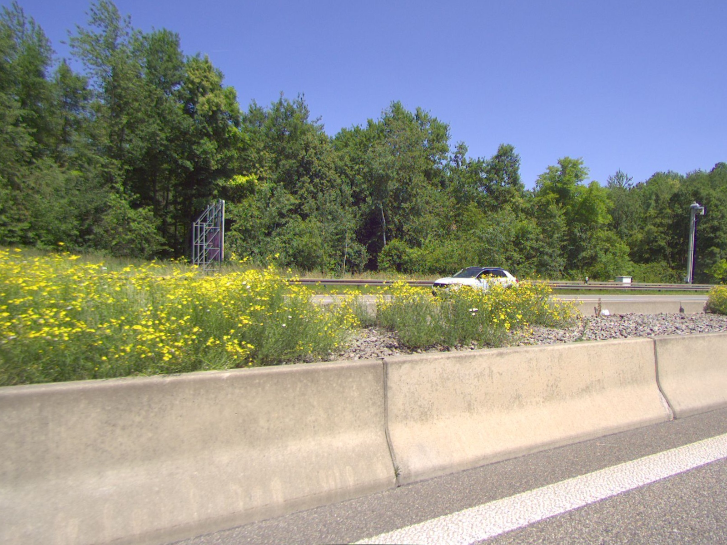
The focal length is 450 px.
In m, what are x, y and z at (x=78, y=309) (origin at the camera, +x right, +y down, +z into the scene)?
(-1.85, 0.23, 2.94)

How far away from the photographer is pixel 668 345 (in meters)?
5.05

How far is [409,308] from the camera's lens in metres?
4.95

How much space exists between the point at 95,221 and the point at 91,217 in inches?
15.7

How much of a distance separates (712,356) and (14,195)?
104ft

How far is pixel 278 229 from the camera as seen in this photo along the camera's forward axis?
36.2m

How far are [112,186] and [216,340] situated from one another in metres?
36.7

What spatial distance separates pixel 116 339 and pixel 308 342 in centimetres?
160

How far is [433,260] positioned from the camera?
37.6 metres

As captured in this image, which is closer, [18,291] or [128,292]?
[18,291]

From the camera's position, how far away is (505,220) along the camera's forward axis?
3894 centimetres

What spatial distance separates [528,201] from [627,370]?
157 feet

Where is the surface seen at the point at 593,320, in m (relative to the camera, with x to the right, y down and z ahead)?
(3.59, 0.71, 6.89)

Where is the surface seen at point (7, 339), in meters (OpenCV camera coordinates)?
(-1.96, 0.36, 2.50)

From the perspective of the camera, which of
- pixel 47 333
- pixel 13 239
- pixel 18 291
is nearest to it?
pixel 47 333

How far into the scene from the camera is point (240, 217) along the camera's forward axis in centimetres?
3313

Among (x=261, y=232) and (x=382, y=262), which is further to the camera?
(x=382, y=262)

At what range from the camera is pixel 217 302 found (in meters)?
3.40

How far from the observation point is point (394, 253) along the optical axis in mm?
39717

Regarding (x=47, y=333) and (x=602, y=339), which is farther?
(x=602, y=339)

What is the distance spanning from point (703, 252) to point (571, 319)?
5797cm

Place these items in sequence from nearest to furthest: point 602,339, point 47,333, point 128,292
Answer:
point 47,333
point 128,292
point 602,339

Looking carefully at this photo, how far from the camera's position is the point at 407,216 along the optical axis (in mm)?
42760
